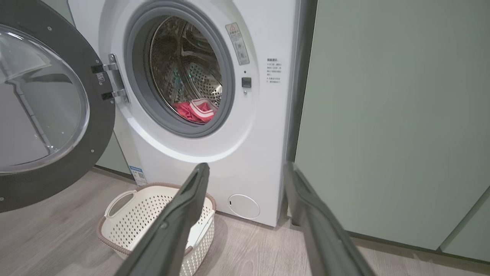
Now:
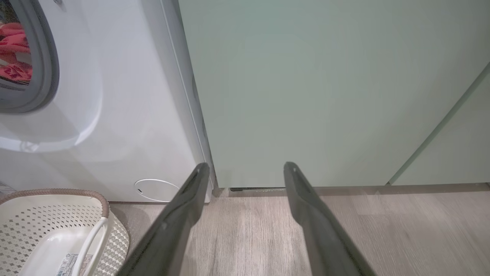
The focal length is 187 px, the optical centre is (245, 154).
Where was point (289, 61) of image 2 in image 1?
[359, 137]
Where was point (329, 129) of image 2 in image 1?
[383, 185]
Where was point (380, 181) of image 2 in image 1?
[431, 245]
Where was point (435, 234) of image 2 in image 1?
out of view
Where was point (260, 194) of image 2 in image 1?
hidden
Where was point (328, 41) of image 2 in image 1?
[385, 130]
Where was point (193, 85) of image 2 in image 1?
[295, 141]
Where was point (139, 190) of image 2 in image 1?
[230, 202]
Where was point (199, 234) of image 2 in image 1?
[263, 249]
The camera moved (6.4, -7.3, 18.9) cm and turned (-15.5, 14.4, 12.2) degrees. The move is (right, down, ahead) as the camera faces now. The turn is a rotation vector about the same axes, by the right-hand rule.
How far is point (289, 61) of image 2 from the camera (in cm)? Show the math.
In image 1: (359, 137)
Lens distortion: small
Without the rotation = (359, 137) rotated by (15.5, -14.4, -12.2) degrees = (297, 70)
Shift in y = 70 - 61 = 9 px, too small to triangulate
Depth ≈ 24.9 cm
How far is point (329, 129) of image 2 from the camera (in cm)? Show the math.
In image 1: (383, 185)
Lens distortion: small
Without the rotation = (383, 185) rotated by (15.5, -14.4, -12.2) degrees = (320, 112)
Shift in y = 112 - 129 = -17 px
Pixels from centre = 112 - 154 = -42 px
Depth = (focal length · move down - pixels from centre · move ahead) / shift = (187 · (-7.3) - (-42) · 18.9) / (-17) = (-1365.1 - (-793.8)) / (-17) = -571.3 / (-17) = 33.6 cm
